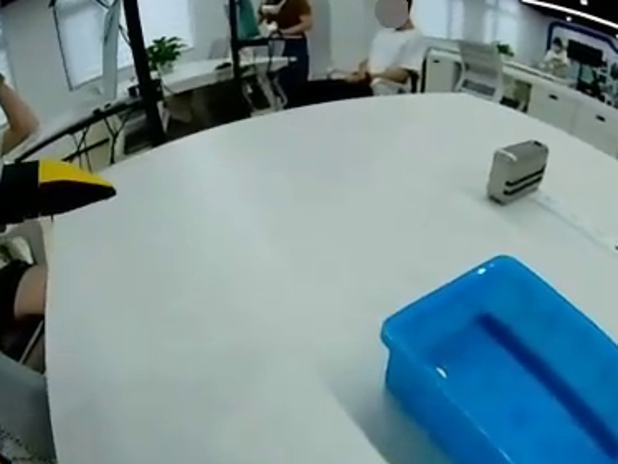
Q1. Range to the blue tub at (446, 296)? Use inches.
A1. ~7.6 in

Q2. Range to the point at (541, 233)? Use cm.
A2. ~33.5 cm

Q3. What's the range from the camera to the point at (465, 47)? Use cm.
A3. ~228.6 cm

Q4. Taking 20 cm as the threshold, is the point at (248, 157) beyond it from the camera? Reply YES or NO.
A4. YES

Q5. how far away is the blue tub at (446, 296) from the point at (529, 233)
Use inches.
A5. ~8.7 in

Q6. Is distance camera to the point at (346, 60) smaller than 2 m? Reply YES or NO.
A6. NO

